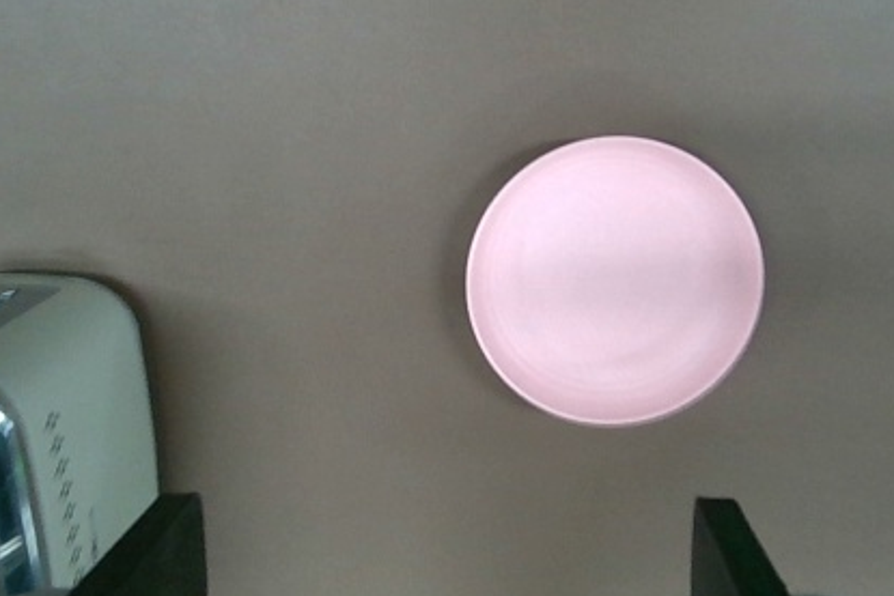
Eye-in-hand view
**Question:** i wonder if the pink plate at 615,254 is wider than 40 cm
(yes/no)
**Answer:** no

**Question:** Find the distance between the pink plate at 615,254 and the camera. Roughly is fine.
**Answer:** Its depth is about 0.58 m.

